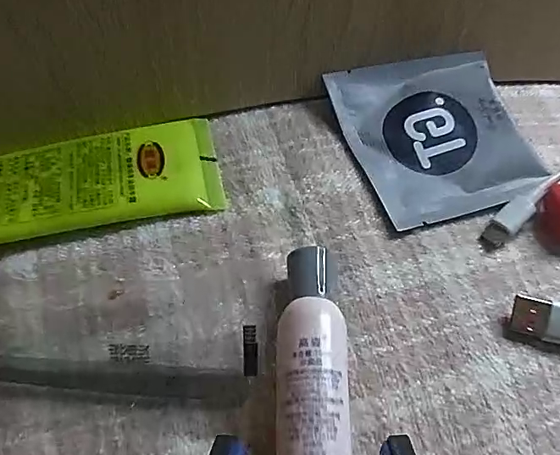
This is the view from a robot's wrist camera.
Is the pink bottle @ <313, 396> nearer to the point the photo was taken from than the spot at <551, 69>? Yes or no?

yes

Is the green tube @ <29, 193> nearer to the point the photo was taken from than the wrapped spoon @ <20, 367>? Yes or no?

no

Is the spot at <460, 385> nearer to the point the photo was taken from than the spot at <424, 239>? Yes or no?

yes

Is the spot at <424, 261> nearer to the point the photo was taken from than the spot at <359, 135>? Yes or no?

yes

quick q: the grey sachet @ <435, 134> under 37 centimeters from the cam? Yes or no?

yes

